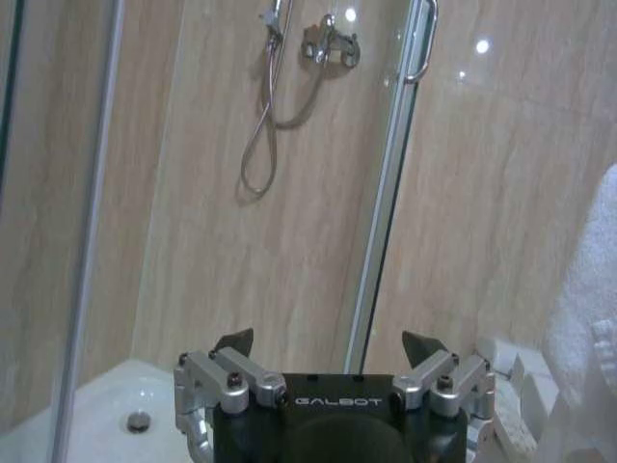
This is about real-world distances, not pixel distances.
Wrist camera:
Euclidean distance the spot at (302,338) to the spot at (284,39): 87 centimetres
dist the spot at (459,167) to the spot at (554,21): 50 centimetres
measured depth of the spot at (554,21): 112 centimetres
